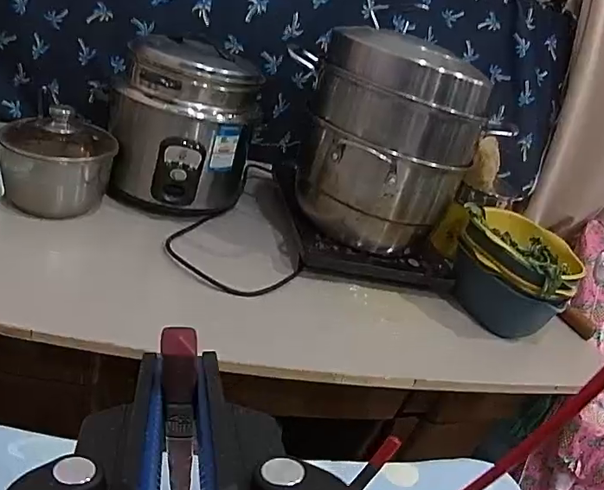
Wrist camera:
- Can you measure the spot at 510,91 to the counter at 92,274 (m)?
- 0.94 metres
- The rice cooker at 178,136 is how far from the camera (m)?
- 0.77 metres
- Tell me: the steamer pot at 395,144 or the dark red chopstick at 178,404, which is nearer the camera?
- the dark red chopstick
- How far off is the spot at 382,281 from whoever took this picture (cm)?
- 87 centimetres
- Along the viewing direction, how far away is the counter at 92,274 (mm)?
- 646 millimetres
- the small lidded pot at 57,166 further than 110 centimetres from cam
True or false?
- false
